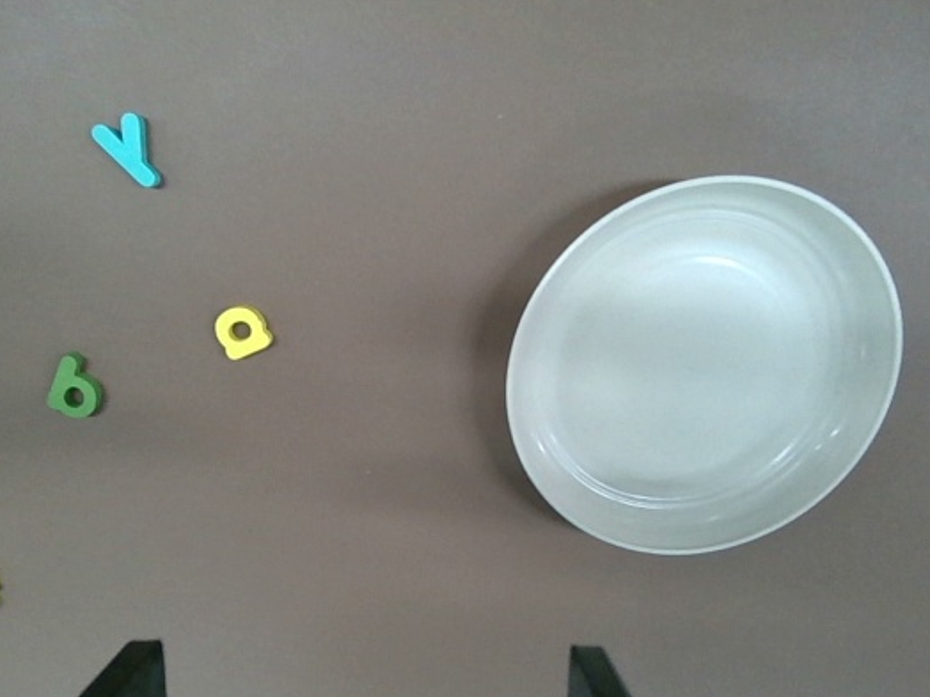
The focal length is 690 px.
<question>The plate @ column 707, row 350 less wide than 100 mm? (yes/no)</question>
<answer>No</answer>
